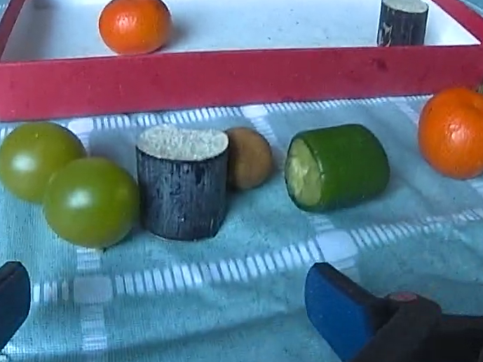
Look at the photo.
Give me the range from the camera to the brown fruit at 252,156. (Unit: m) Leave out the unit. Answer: 0.209
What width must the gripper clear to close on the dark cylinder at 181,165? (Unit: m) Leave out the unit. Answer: 0.033
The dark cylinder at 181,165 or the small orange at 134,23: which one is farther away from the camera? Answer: small orange
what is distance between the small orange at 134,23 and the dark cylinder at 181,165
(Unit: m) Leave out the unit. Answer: 0.150
